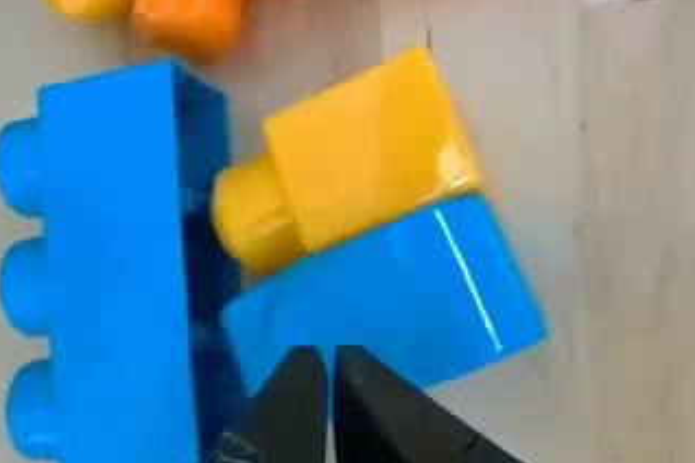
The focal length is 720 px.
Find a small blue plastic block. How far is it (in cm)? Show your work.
Pixel: (414, 291)
Endpoints: (243, 375), (515, 261)
Size in the image = √((515 - 243)² + (375 - 261)²) = 295 px
Actual size ≈ 5.7 cm
Distance = focal length · actual size / size in the image = 720 · 5.7 / 295 = 13.9 cm
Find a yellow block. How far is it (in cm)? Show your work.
Pixel: (370, 156)
Endpoints: (212, 212), (455, 115)
Size in the image = √((455 - 212)² + (212 - 115)²) = 262 px
Actual size ≈ 5.6 cm
Distance = focal length · actual size / size in the image = 720 · 5.6 / 262 = 15.4 cm
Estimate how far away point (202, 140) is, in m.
0.173
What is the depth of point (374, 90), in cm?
14.5
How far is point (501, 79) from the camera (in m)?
0.165
